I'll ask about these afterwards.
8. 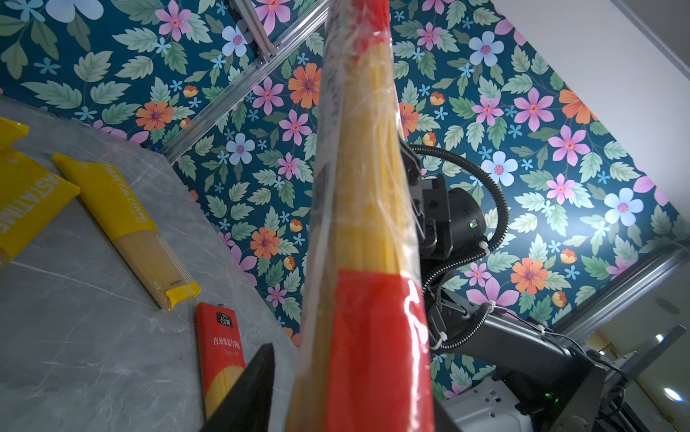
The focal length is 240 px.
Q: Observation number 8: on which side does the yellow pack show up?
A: left
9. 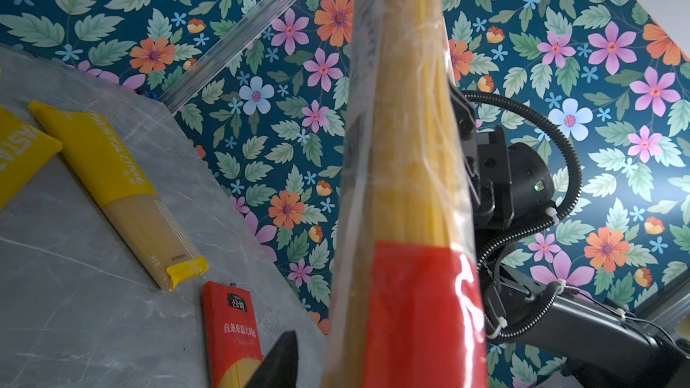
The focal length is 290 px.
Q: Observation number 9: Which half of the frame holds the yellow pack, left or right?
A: left
